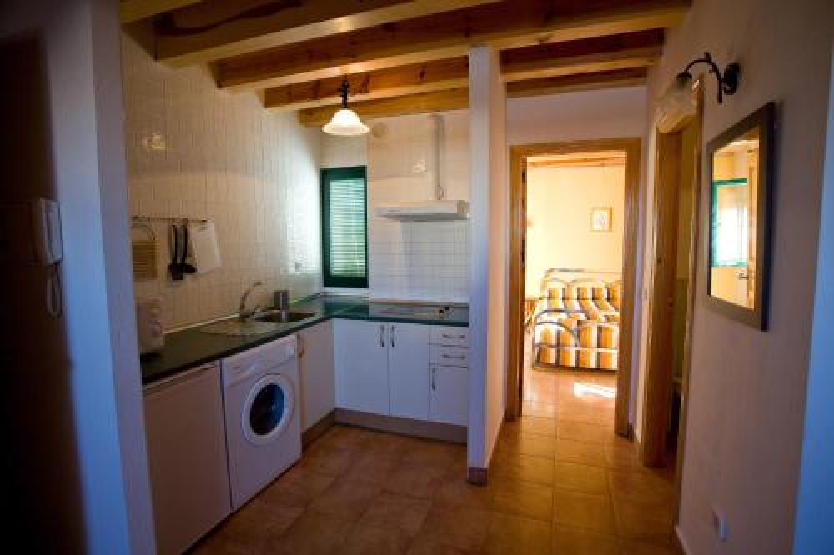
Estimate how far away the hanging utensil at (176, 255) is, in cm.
244.7
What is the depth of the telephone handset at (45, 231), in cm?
131.8
